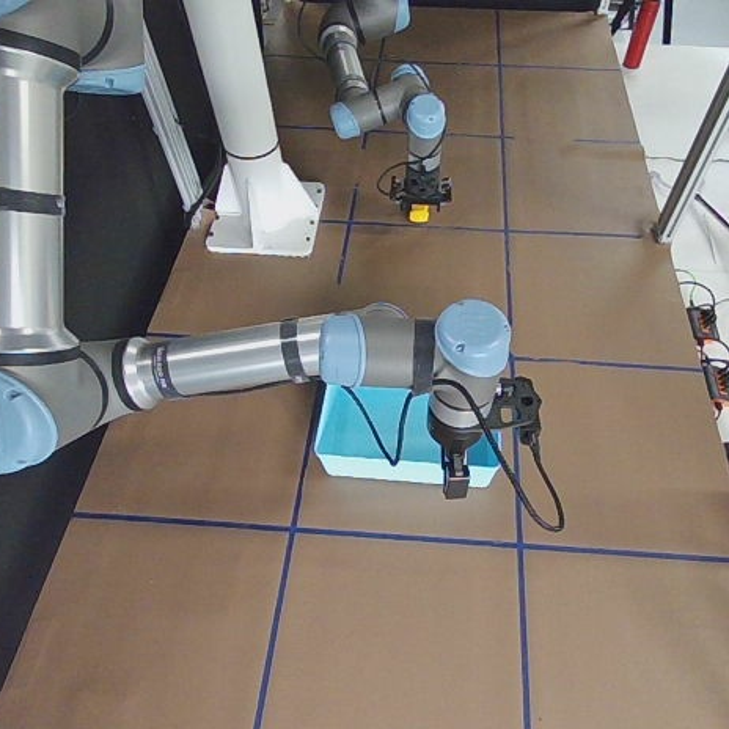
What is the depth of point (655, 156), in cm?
180.7
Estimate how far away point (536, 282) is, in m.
1.367
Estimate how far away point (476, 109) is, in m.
1.775
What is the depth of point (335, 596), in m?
0.959
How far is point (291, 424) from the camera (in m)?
1.145
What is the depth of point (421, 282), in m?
1.363
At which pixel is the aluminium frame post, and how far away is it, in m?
(718, 124), 1.174 m
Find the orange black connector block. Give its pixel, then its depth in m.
(720, 376), 1.285 m
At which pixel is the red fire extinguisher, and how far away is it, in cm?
(644, 22), 200.2 cm
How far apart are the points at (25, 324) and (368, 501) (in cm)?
63.7
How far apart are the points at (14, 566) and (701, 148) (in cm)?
157.6
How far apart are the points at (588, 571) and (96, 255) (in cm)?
114.8
